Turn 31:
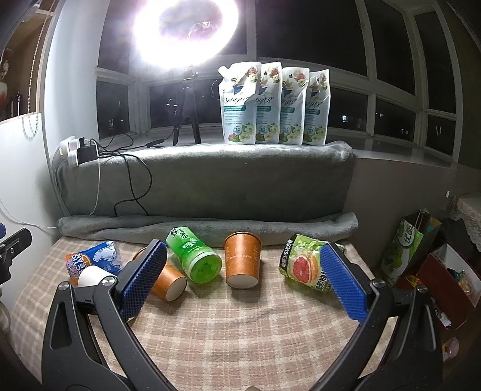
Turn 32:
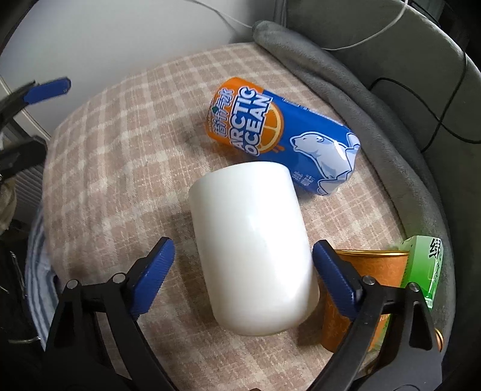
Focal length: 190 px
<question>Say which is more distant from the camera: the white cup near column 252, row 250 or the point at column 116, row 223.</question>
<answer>It would be the point at column 116, row 223.</answer>
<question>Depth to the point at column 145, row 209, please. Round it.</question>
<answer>Somewhere near 6 inches.</answer>
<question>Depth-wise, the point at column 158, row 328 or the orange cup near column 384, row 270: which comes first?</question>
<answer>The orange cup near column 384, row 270 is closer to the camera.</answer>
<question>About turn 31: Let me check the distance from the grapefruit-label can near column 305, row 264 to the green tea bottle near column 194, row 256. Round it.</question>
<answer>It comes to 7 inches.</answer>
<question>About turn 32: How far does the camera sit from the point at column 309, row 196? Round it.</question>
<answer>Somewhere near 7 inches.</answer>
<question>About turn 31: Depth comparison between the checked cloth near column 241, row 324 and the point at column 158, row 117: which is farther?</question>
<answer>The farther one is the point at column 158, row 117.</answer>
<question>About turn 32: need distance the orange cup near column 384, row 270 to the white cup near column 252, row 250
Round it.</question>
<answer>Approximately 4 inches.</answer>
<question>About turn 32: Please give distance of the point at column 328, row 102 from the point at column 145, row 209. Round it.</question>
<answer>10 inches or so.</answer>
